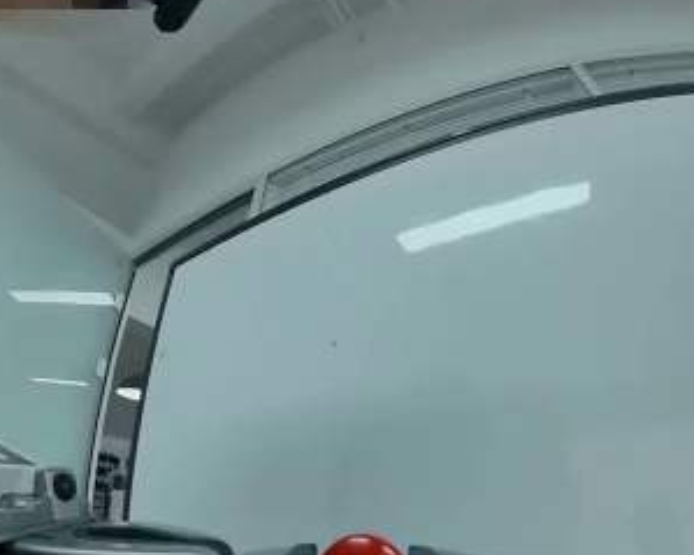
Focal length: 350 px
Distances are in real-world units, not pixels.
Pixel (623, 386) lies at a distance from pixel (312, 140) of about 1.33 meters.
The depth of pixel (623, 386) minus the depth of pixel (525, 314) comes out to -0.07 meters.
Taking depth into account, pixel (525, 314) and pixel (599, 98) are 0.32 meters apart.
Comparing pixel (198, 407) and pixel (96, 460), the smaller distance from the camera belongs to pixel (198, 407).
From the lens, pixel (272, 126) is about 1.61 meters away.
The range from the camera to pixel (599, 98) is 0.38 meters.
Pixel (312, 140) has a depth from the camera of 1.36 meters.
